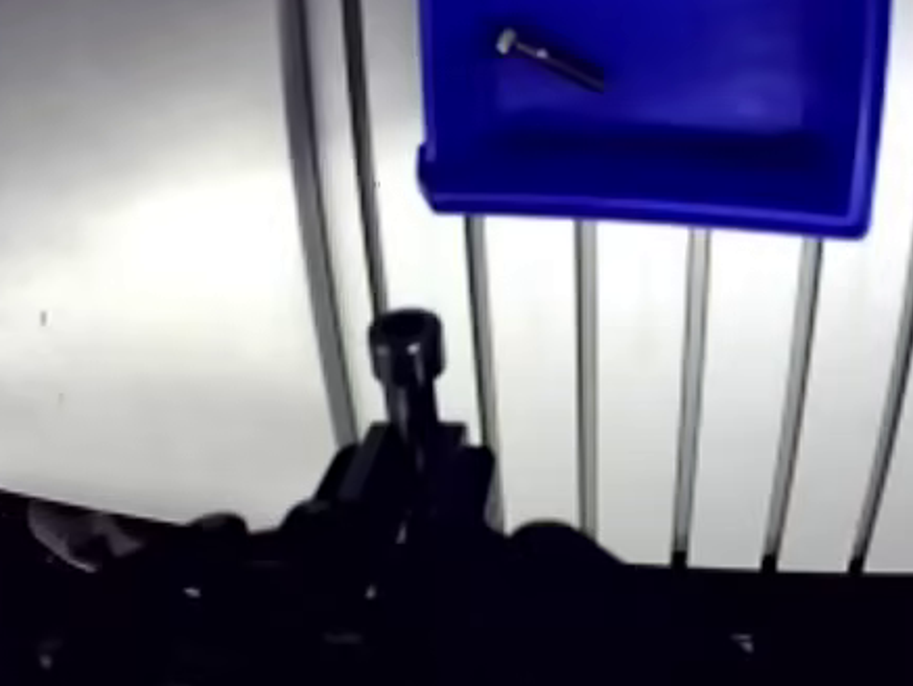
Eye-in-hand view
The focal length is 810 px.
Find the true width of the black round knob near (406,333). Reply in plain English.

The estimated width of the black round knob near (406,333) is 1.4 centimeters.

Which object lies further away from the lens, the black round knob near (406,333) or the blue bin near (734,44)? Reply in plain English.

From the camera's viewpoint, the farther of the black round knob near (406,333) and the blue bin near (734,44) is the blue bin.

